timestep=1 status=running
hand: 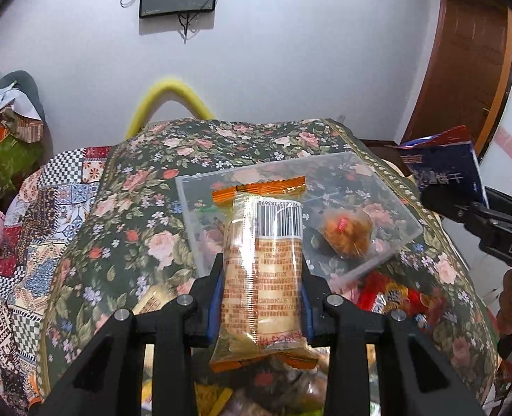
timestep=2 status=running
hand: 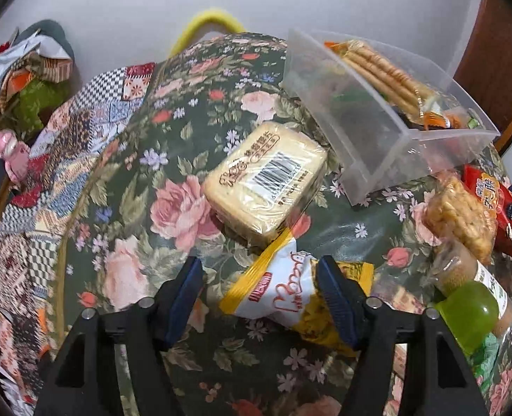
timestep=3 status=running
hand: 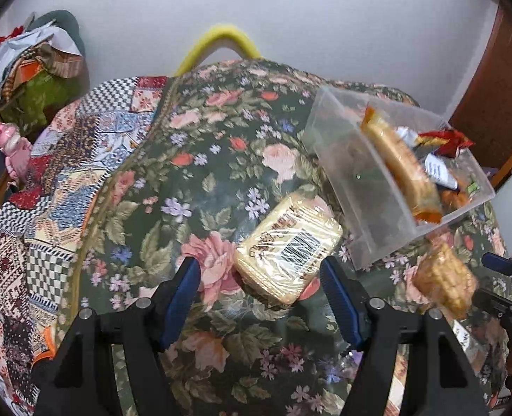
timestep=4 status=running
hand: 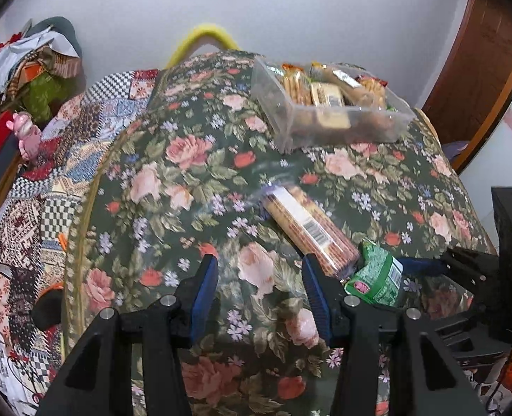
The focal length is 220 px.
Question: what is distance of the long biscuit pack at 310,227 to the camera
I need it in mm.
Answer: 190 mm

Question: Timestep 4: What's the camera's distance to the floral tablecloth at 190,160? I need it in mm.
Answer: 266 mm

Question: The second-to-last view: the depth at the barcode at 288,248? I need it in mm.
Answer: 146 mm

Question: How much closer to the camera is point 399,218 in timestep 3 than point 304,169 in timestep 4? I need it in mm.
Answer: 147 mm

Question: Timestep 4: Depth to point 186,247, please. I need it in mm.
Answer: 204 mm

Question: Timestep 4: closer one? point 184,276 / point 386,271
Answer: point 386,271

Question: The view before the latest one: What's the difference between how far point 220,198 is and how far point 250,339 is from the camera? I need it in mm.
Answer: 52 mm

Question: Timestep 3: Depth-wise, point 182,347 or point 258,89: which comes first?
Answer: point 182,347

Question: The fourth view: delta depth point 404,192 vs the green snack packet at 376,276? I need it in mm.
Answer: 91 mm

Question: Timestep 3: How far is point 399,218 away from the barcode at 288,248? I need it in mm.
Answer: 78 mm

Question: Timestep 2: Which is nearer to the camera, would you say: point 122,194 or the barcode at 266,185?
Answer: the barcode at 266,185

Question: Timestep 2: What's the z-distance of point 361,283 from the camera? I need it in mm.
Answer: 109 mm

